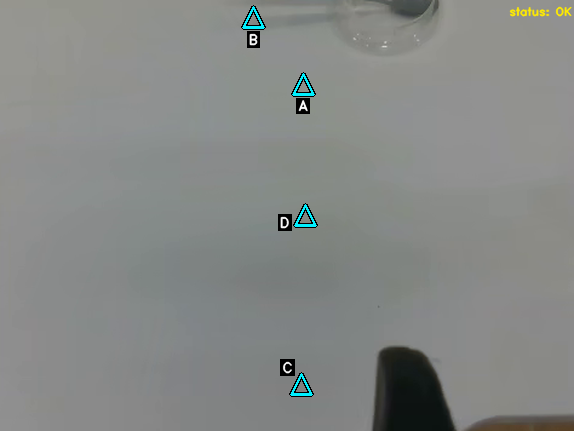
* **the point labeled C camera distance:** 18 inches.
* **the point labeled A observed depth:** 22 inches.
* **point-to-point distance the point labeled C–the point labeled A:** 9 inches.
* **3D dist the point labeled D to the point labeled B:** 7 inches.
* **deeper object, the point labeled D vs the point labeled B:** The point labeled B.
